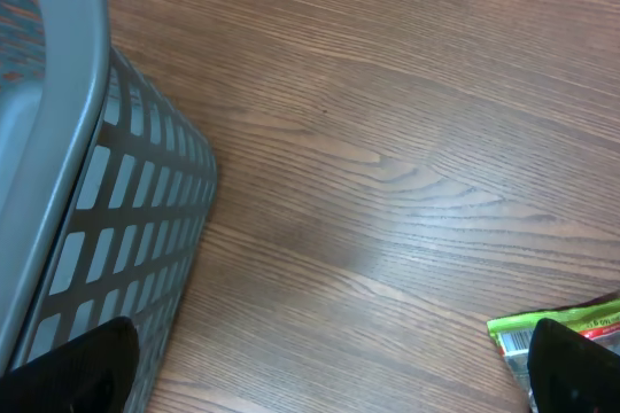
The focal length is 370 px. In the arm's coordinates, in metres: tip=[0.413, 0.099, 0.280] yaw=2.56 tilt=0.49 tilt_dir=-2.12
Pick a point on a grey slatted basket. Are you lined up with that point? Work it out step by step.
Grey slatted basket: pixel (132, 154)
Spot straight below the gripper: (332, 251)
Offset right in the picture ≈ -0.098 m
Offset up in the picture ≈ 0.062 m
Picture right, in the arm's axes = (cos(yaw), sin(yaw)) = (cos(2.56), sin(2.56)) = (-0.836, 0.549)
Picture up, in the arm's axes = (-sin(yaw), cos(yaw)) = (-0.549, -0.836)
Move = offset right × picture right + offset up × picture up = -0.098 × (-0.836, 0.549) + 0.062 × (-0.549, -0.836) = (0.048, -0.106) m
Goal = tip + move = (0.413, 0.099) + (0.048, -0.106) = (0.461, -0.007) m
Distance to move = √(0.048² + (-0.106)²) = 0.116 m
Lined up (within 0.02 m)? 0.116 ≥ 0.02, so no
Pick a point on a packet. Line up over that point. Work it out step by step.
Packet: pixel (611, 321)
Spot straight below the gripper: (332, 251)
Offset right in the picture ≈ 0.272 m
Offset up in the picture ≈ -0.064 m
Picture right, in the arm's axes = (cos(yaw), sin(yaw)) = (cos(2.56), sin(2.56)) = (-0.836, 0.549)
Picture up, in the arm's axes = (-sin(yaw), cos(yaw)) = (-0.549, -0.836)
Move = offset right × picture right + offset up × picture up = 0.272 × (-0.836, 0.549) + (-0.064) × (-0.549, -0.836) = (-0.192, 0.203) m
Goal = tip + move = (0.413, 0.099) + (-0.192, 0.203) = (0.221, 0.302) m
Distance to move = √((-0.192)² + 0.203²) = 0.279 m
Lined up to begin with (within 0.02 m)? 0.279 ≥ 0.02, so no
